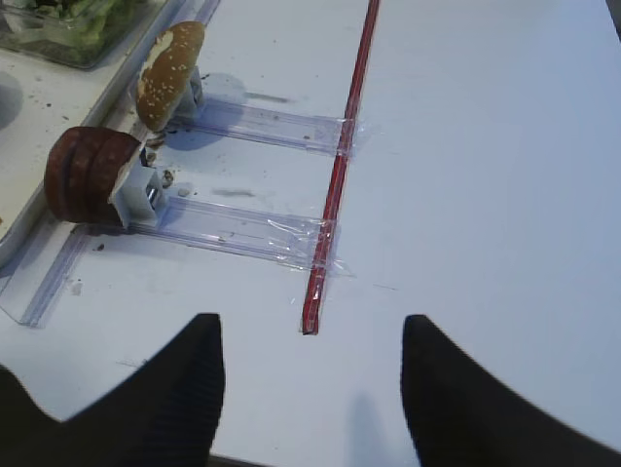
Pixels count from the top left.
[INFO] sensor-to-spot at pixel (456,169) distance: 38.3 cm
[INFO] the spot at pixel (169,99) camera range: 33.0 cm
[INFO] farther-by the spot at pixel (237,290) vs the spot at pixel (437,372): 22.3 cm
